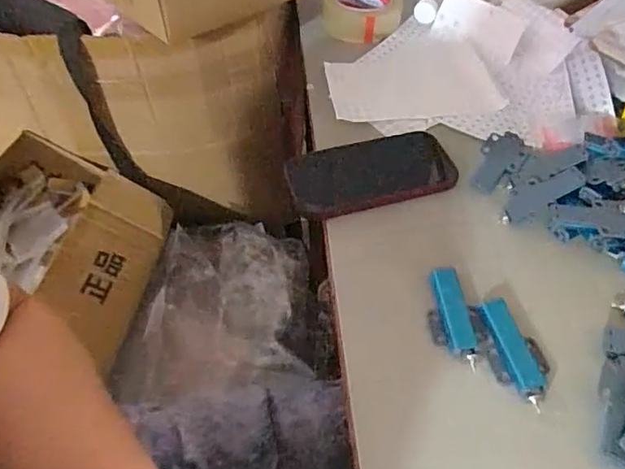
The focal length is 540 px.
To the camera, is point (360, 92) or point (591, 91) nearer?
point (591, 91)

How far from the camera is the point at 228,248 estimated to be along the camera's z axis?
857 mm

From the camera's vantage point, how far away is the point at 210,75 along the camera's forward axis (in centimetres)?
69.0

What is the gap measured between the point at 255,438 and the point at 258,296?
31.2cm

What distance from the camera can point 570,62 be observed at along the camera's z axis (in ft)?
1.99

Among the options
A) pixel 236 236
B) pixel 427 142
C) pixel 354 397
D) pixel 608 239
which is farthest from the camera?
pixel 236 236

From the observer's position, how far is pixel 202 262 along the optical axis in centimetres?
80.0

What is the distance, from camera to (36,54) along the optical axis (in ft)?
2.11

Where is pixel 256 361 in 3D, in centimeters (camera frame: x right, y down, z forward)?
(-7.3, 16.7, 76.9)

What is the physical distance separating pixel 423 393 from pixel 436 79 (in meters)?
0.41

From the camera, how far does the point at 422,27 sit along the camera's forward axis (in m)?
0.72

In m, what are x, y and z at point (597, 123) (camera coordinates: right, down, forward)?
(0.325, -0.126, 0.572)

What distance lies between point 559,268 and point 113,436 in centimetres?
36.1

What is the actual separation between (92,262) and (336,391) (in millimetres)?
350

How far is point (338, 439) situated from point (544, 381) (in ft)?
0.76

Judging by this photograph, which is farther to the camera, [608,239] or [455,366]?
[608,239]

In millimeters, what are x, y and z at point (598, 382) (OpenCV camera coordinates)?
(208, 106, 389)

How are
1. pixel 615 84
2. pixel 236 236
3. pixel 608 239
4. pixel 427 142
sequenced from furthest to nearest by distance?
pixel 236 236, pixel 615 84, pixel 427 142, pixel 608 239

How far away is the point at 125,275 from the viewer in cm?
72.9

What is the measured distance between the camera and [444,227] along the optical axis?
493 millimetres

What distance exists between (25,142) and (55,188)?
75 millimetres

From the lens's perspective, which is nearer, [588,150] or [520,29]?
[588,150]

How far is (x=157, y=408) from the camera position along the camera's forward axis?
566 mm
